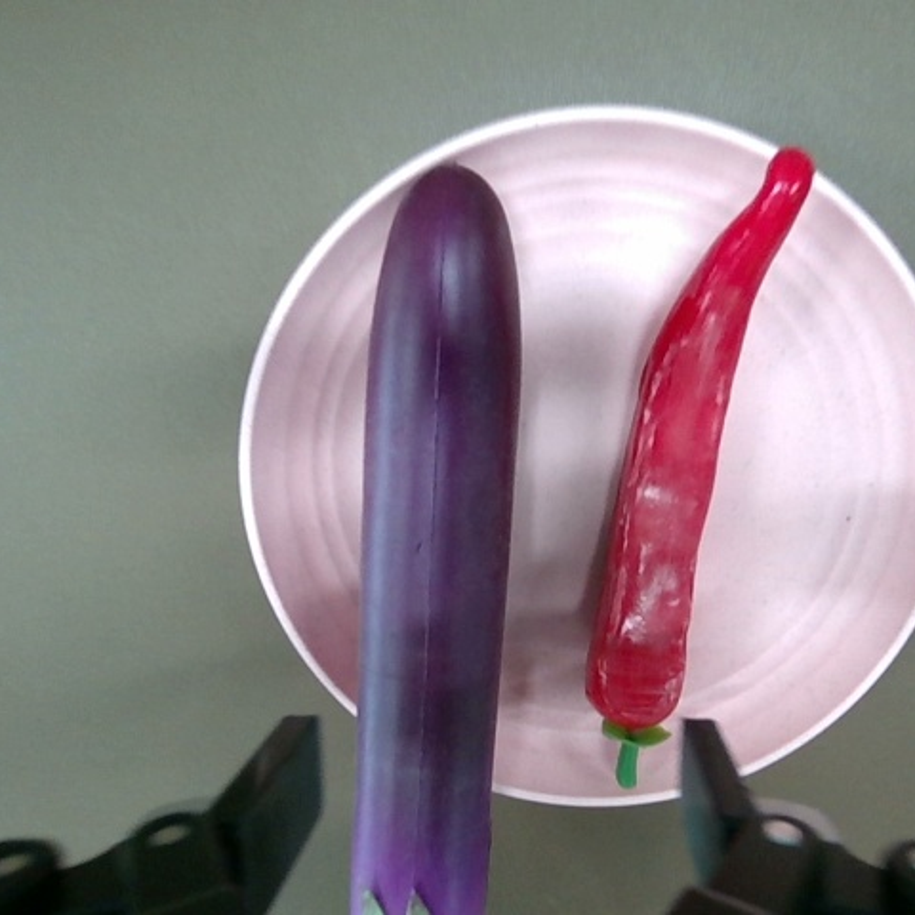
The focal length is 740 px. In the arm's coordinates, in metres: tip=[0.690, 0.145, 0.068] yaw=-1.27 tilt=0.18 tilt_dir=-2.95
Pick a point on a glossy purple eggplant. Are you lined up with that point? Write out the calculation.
Glossy purple eggplant: at (433, 534)
Where the gripper would land: (508, 683)
Error right in the picture ≈ -0.014 m
Error up in the picture ≈ 0.045 m
Picture right, in the arm's axes = (cos(yaw), sin(yaw)) = (cos(-1.27), sin(-1.27)) = (0.296, -0.955)
Picture up, in the arm's axes = (-sin(yaw), cos(yaw)) = (0.955, 0.296)
Move = error right * picture right + error up * picture up = -0.014 * (0.296, -0.955) + 0.045 * (0.955, 0.296) = (0.039, 0.027) m
New position = tip + move = (0.690, 0.145) + (0.039, 0.027) = (0.729, 0.172) m
Distance to move = sqrt(0.039^2 + 0.027^2) = 0.047 m
Lined up (within 0.02 m)? 0.047 >= 0.02, so no
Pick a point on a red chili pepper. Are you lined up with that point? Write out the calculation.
Red chili pepper: at (681, 477)
Where the gripper would land: (508, 683)
Error right in the picture ≈ 0.047 m
Error up in the picture ≈ 0.045 m
Picture right, in the arm's axes = (cos(yaw), sin(yaw)) = (cos(-1.27), sin(-1.27)) = (0.296, -0.955)
Picture up, in the arm's axes = (-sin(yaw), cos(yaw)) = (0.955, 0.296)
Move = error right * picture right + error up * picture up = 0.047 * (0.296, -0.955) + 0.045 * (0.955, 0.296) = (0.057, -0.032) m
New position = tip + move = (0.690, 0.145) + (0.057, -0.032) = (0.747, 0.113) m
Distance to move = sqrt(0.057^2 + (-0.032)^2) = 0.065 m
Lined up (within 0.02 m)? 0.065 >= 0.02, so no
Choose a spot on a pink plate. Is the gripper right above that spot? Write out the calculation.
Pink plate: at (847, 477)
Where the gripper would land: (508, 683)
Error right in the picture ≈ 0.098 m
Error up in the picture ≈ 0.041 m
Picture right, in the arm's axes = (cos(yaw), sin(yaw)) = (cos(-1.27), sin(-1.27)) = (0.296, -0.955)
Picture up, in the arm's axes = (-sin(yaw), cos(yaw)) = (0.955, 0.296)
Move = error right * picture right + error up * picture up = 0.098 * (0.296, -0.955) + 0.041 * (0.955, 0.296) = (0.068, -0.081) m
New position = tip + move = (0.690, 0.145) + (0.068, -0.081) = (0.758, 0.064) m
Distance to move = sqrt(0.068^2 + (-0.081)^2) = 0.106 m
Lined up (within 0.02 m)? 0.106 >= 0.02, so no
